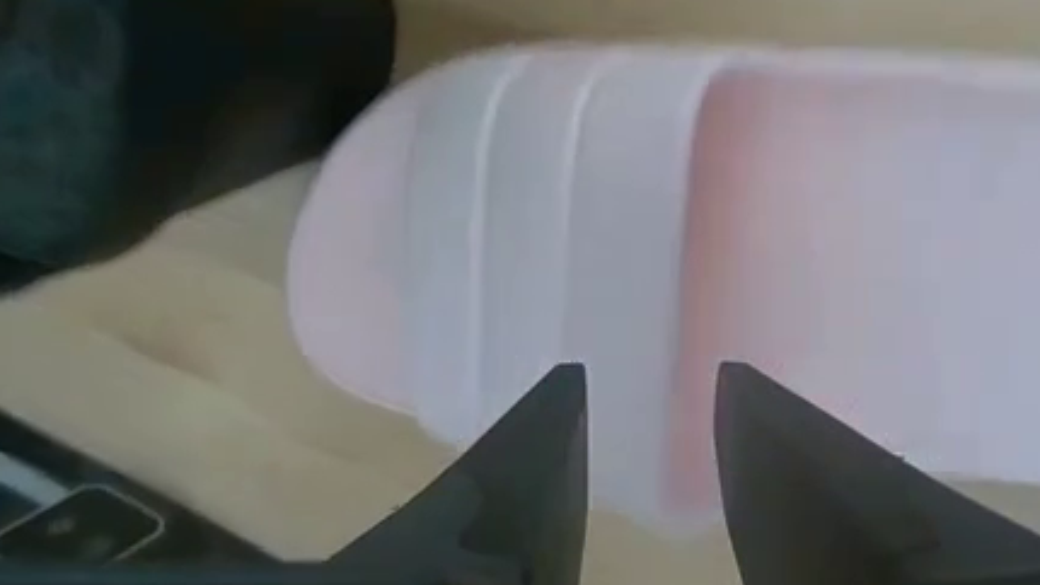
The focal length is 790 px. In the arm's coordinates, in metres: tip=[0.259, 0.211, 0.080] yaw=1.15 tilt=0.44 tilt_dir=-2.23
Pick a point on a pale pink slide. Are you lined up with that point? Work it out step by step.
Pale pink slide: at (1024, 252)
Spot straight below the gripper: (765, 267)
Error right in the image ~ 0.049 m
Error up in the image ~ 0.006 m
Image right, in the arm's axes = (cos(yaw), sin(yaw)) = (cos(1.15), sin(1.15)) = (0.408, 0.913)
Image up, in the arm's axes = (-sin(yaw), cos(yaw)) = (-0.913, 0.408)
Move = error right * image right + error up * image up = 0.049 * (0.408, 0.913) + 0.006 * (-0.913, 0.408) = (0.015, 0.047) m
Target = tip + move = (0.259, 0.211) + (0.015, 0.047) = (0.274, 0.258) m
Length of the move = sqrt(0.015**2 + 0.047**2) = 0.049 m
Lined up (within 0.02 m)? 0.049 >= 0.02, so no
